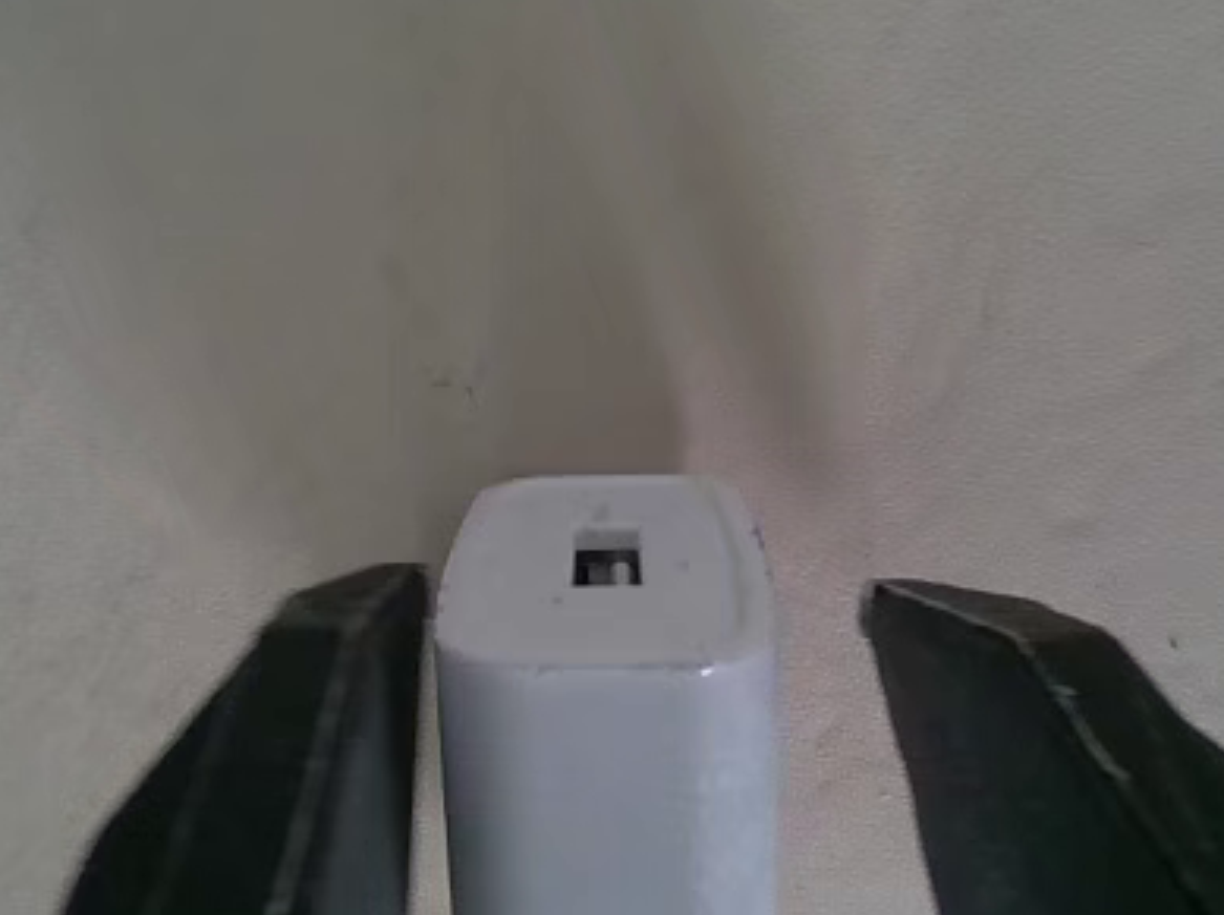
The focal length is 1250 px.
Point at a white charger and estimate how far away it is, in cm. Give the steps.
Position in the image: (608, 803)
Edge pixels: (446, 839), (777, 831)
Apparent size = sqrt((777 - 446)^2 + (839 - 831)^2) = 331 px
True size: about 2.3 cm
Distance = focal length * true size / apparent size = 1250 * 2.3 / 331 = 8.7 cm
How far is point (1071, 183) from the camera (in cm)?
10.4
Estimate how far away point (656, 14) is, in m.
0.100
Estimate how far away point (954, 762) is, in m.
0.089
